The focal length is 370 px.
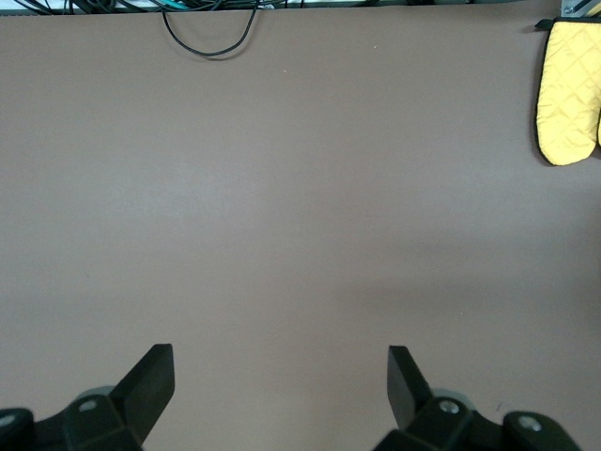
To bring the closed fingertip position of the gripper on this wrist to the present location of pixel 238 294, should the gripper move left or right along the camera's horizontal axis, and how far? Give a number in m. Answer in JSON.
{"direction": "left", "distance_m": 0.100}

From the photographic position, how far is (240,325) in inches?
24.55

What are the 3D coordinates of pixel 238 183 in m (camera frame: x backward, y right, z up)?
(-0.614, -0.109, 0.077)

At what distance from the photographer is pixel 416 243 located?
0.61 m

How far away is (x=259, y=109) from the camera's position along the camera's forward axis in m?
0.61

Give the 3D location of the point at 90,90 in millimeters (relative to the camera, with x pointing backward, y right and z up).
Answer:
(-612, -361, 235)

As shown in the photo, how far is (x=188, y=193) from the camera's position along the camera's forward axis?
0.62 metres

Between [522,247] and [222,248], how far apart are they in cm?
50.8

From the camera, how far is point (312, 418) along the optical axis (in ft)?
2.06

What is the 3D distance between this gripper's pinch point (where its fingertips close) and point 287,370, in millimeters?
496

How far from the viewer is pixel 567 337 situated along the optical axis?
0.62m

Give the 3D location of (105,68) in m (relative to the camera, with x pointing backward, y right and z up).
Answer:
(-0.610, -0.334, 0.273)

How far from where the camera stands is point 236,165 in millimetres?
613

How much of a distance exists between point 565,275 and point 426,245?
24.2 centimetres

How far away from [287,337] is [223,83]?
444 mm

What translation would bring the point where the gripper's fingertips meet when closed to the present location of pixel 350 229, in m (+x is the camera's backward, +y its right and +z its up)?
(-0.449, 0.090, 0.062)

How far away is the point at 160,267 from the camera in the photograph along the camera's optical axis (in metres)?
0.62

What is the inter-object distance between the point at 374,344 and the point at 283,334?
0.514 feet

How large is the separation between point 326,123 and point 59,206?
478mm

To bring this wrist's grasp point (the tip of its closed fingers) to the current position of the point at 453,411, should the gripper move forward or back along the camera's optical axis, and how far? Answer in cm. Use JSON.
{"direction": "back", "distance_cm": 6.2}

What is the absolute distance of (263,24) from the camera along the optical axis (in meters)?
0.60

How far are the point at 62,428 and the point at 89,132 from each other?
0.64 metres
